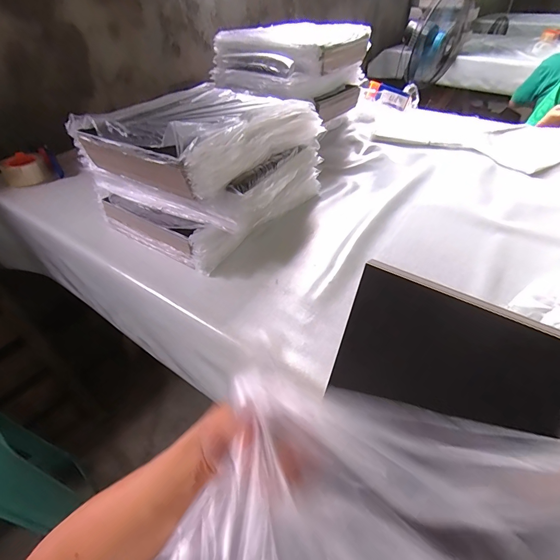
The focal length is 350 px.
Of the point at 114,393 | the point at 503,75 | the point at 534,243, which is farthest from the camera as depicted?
the point at 503,75

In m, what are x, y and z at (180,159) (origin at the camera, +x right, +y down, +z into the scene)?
(-0.144, -0.175, 0.504)

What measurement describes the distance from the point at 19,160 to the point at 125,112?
1.387ft

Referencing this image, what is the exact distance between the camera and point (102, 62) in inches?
43.98

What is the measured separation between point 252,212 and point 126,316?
34.2cm

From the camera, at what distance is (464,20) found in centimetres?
172.2

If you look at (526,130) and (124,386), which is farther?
(124,386)

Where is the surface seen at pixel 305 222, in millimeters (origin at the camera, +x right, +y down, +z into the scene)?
(55, -126, 755)

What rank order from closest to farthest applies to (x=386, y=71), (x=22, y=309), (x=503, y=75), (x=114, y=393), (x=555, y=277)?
(x=555, y=277) < (x=22, y=309) < (x=114, y=393) < (x=503, y=75) < (x=386, y=71)

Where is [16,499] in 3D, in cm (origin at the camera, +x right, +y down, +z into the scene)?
(-53.4, 44.5, 70.3)

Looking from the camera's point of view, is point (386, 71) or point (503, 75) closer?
point (503, 75)

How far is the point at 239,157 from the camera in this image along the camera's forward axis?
23.11 inches

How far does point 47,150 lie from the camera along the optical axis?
89.3 centimetres

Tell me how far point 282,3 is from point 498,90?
4.384 feet

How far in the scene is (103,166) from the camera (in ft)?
2.125

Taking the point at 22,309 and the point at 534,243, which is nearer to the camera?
the point at 534,243

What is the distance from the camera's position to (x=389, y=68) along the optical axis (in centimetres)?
220.9

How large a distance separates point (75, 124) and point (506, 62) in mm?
2249

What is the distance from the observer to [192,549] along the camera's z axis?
0.523 ft

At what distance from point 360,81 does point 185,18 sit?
2.243 feet

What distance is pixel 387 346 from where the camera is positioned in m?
0.401

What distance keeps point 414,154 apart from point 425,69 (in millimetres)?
1134

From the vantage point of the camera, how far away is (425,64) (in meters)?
1.770
